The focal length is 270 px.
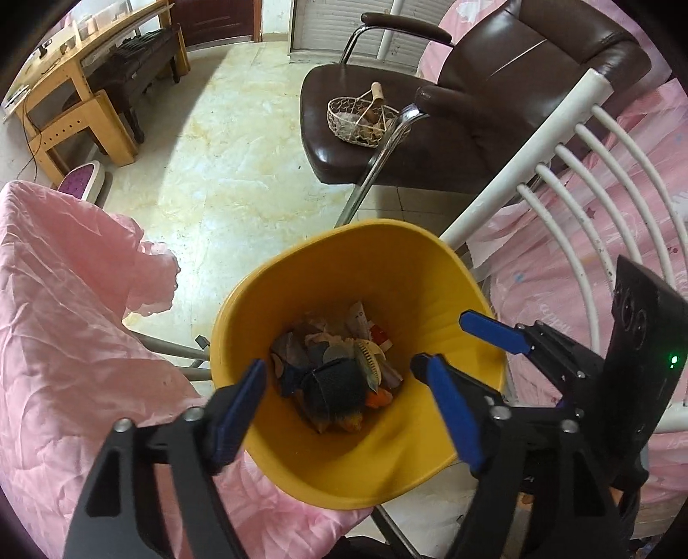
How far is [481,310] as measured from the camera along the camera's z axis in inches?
8.31

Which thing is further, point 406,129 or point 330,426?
point 406,129

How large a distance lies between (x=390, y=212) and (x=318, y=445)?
2.975ft

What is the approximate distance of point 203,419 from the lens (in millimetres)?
70

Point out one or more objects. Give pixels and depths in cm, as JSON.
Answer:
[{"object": "yellow bin", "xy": [387, 258], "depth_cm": 26.2}]

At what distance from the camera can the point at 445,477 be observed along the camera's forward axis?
757 mm

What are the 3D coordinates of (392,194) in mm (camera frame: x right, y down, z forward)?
(194, -408, 1024)

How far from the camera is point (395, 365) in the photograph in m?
0.39

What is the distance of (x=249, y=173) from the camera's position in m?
0.95

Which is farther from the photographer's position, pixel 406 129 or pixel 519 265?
pixel 519 265

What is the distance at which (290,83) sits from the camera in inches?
46.51

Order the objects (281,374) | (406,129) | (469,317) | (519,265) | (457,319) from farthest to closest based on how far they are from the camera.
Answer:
(519,265)
(406,129)
(281,374)
(457,319)
(469,317)

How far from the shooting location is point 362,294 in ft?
1.17

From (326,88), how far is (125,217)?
594 millimetres

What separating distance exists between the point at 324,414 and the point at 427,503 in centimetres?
81.5

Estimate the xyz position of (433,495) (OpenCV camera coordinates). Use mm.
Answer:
(325, 751, 729)

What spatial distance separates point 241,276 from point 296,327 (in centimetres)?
56.1

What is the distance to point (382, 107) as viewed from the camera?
1.381ft
